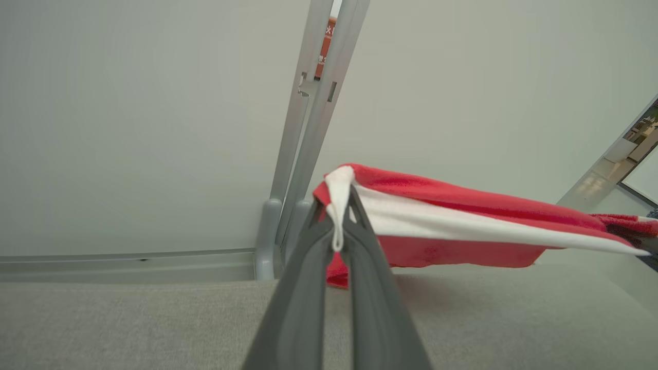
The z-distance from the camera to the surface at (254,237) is 23 inches.
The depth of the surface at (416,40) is 15 inches.
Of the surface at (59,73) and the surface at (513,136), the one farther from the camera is the surface at (513,136).
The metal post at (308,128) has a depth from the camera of 17 inches.
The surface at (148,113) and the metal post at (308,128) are 10 inches apart.
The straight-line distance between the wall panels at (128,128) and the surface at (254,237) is 13 inches.
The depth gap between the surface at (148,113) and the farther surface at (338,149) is 4 inches.
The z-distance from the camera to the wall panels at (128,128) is 15 inches.
